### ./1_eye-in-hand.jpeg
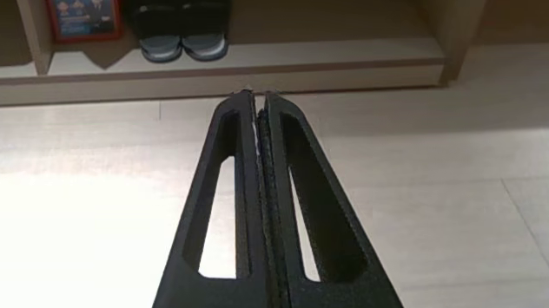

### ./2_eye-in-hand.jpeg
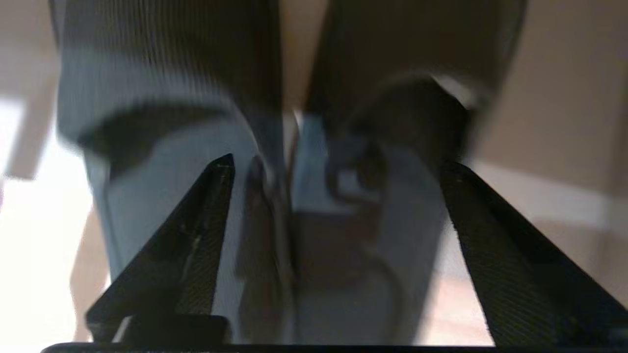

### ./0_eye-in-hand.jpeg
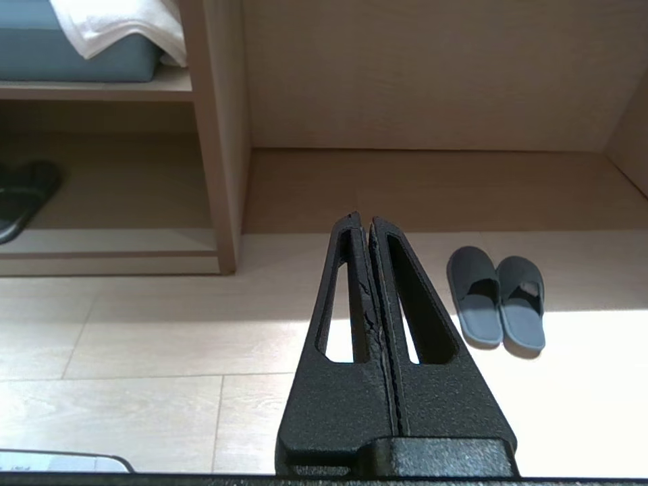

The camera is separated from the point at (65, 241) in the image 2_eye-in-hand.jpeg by 21.7 centimeters.
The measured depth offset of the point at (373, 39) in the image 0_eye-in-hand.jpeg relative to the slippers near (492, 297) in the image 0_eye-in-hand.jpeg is 22.0 centimeters.
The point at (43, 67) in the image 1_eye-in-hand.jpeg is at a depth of 103.7 centimeters.
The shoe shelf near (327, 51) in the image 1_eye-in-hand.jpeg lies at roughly 114.5 centimeters from the camera.
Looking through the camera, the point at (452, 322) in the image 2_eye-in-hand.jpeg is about 25.2 centimeters away.
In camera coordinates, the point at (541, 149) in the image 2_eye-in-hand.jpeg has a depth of 18.2 centimeters.
